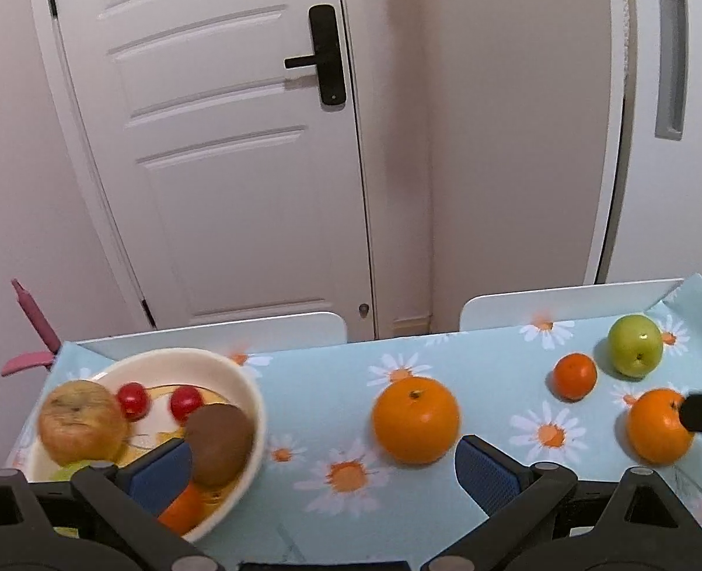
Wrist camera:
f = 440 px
Looking through the camera, the surface at 409,533 is about 24 cm away.
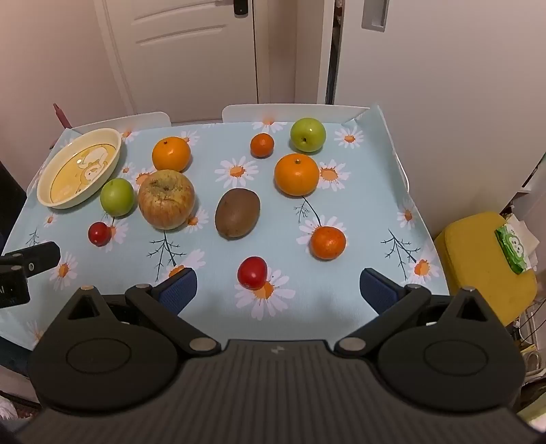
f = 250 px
Looking through the camera, the surface at 446,198 is about 72 cm away.
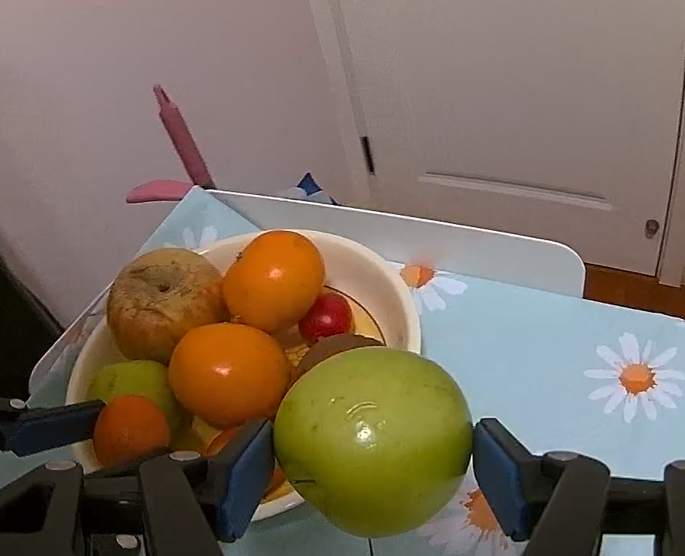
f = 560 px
Looking through the camera, the surface at 428,73 is about 123 cm away.
